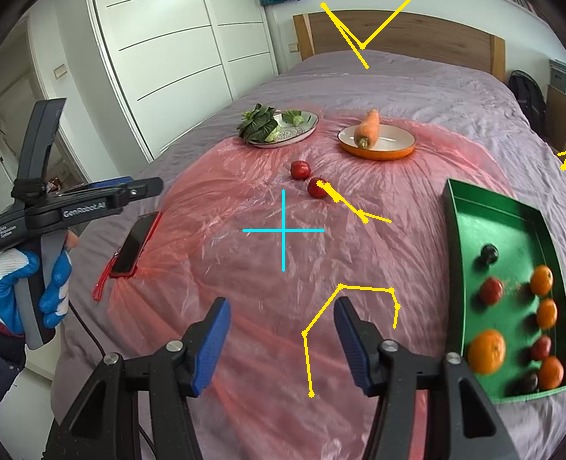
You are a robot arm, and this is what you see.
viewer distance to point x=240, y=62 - 127.0 centimetres.
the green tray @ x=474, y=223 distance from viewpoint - 25.1 centimetres.
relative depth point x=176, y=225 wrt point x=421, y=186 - 5.8 centimetres.
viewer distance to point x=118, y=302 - 28.4 centimetres.
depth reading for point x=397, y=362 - 6.2 centimetres.
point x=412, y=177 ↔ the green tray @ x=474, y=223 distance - 13.3 centimetres.
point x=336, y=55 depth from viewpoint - 110.7 centimetres.
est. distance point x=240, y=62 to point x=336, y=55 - 65.0 centimetres.
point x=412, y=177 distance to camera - 33.8 centimetres.
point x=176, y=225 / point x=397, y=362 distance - 39.0 centimetres.
